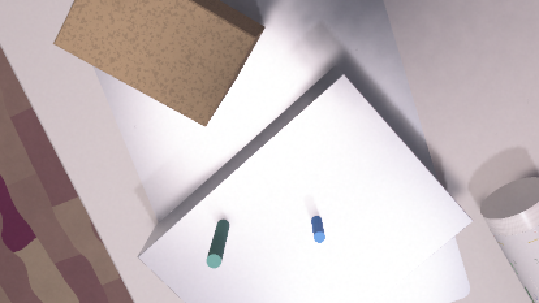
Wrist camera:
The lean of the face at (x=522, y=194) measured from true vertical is 0 deg.
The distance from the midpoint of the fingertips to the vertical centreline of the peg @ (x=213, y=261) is 0.076 m.
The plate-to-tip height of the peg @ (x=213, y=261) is 0.060 m.
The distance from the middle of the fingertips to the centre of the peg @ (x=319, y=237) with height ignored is 0.065 m.
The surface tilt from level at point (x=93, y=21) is 0 deg.
